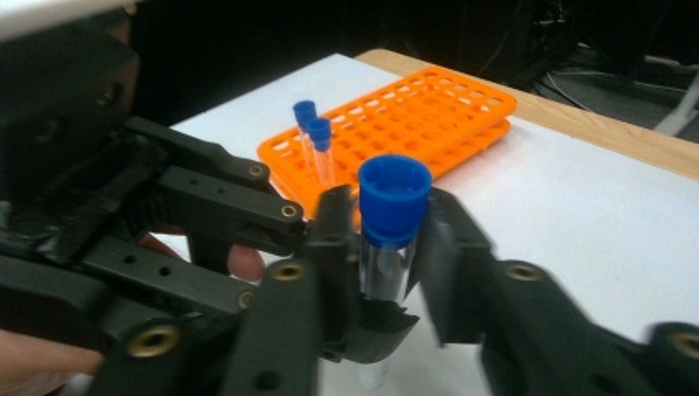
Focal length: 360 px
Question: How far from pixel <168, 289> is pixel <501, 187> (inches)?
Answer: Looks like 12 inches.

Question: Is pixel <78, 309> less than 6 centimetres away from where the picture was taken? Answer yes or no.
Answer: no

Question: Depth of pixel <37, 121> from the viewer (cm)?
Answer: That's 9 centimetres.

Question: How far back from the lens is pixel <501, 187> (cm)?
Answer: Approximately 34 centimetres.

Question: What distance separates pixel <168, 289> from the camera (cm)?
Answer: 9 centimetres or so.

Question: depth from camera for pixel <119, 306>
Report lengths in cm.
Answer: It's 9 centimetres away.

